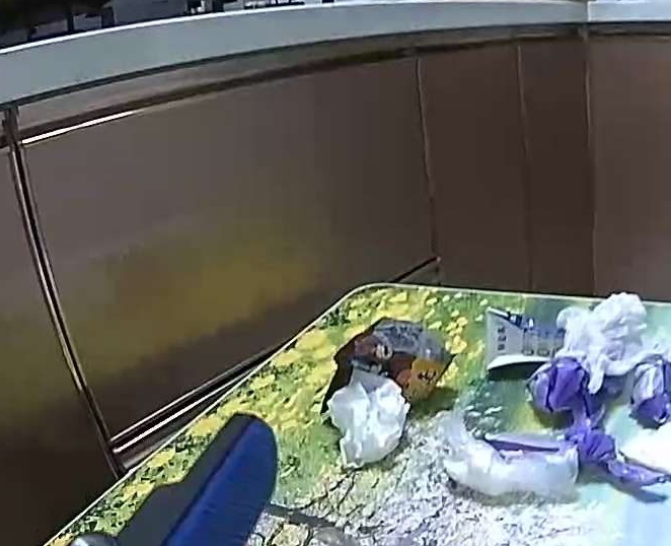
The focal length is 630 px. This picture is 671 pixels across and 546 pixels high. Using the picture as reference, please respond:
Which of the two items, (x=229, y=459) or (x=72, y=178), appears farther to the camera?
(x=72, y=178)

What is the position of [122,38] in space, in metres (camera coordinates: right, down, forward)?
(-0.211, -0.208, 0.532)

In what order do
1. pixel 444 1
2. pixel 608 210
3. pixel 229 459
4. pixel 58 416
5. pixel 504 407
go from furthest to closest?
1. pixel 608 210
2. pixel 444 1
3. pixel 58 416
4. pixel 504 407
5. pixel 229 459

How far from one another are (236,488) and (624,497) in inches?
13.80

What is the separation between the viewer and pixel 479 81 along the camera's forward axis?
3.144 feet

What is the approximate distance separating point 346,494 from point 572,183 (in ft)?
3.360

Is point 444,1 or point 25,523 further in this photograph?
point 444,1

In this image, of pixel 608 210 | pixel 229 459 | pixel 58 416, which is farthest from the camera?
pixel 608 210

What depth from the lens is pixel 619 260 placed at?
1.343 metres

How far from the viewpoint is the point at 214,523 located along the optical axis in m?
0.097

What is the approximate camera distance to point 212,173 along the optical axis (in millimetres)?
643

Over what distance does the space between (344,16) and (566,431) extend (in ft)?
1.773

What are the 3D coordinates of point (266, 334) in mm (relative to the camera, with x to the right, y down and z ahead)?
(-83, 71, 731)

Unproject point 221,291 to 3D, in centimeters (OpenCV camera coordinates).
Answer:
(-12.6, 2.1, 67.7)

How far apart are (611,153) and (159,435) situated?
3.636 ft

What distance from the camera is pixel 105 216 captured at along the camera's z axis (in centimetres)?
56.6

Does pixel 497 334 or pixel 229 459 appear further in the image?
pixel 497 334

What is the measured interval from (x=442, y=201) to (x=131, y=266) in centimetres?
51.3

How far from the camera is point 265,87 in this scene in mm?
669

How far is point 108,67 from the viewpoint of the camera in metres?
0.531

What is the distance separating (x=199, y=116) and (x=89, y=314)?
0.222 metres

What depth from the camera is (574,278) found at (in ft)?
4.370

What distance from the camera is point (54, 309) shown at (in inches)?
21.34
